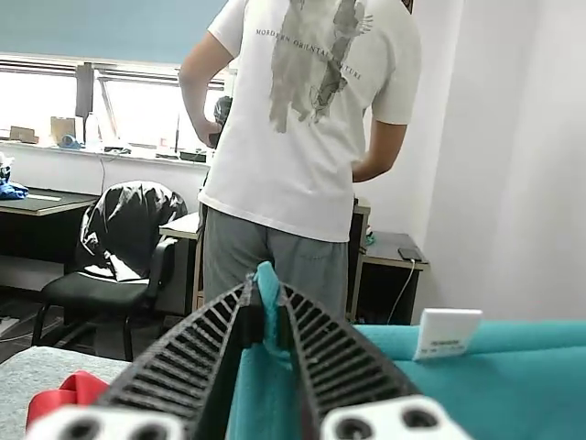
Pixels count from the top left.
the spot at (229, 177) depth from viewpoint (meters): 0.90
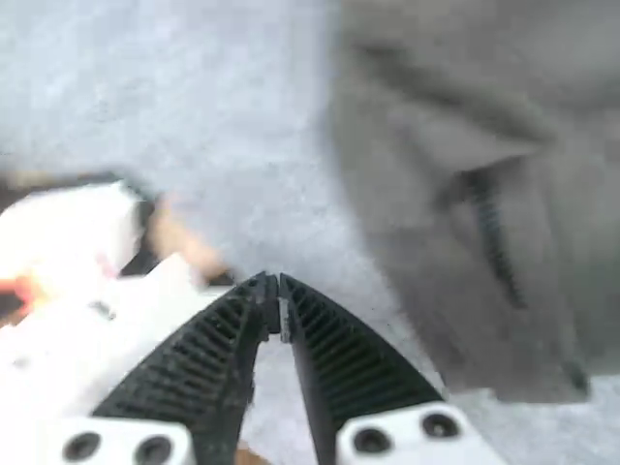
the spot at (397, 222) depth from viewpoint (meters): 0.13
